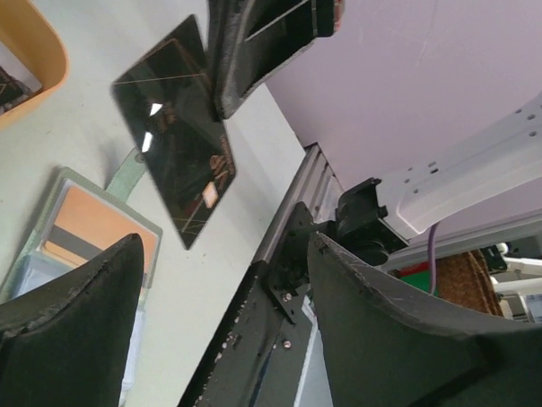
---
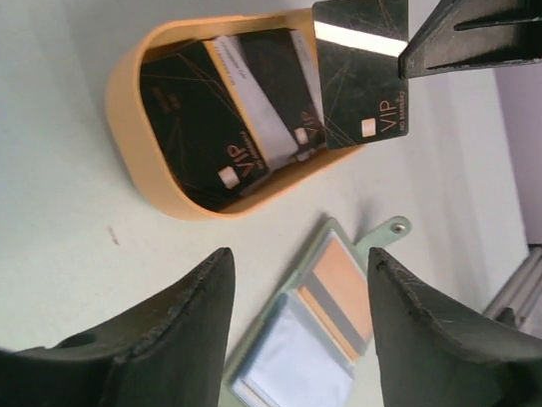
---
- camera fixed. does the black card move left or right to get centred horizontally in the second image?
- left
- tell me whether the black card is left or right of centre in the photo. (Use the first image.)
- left
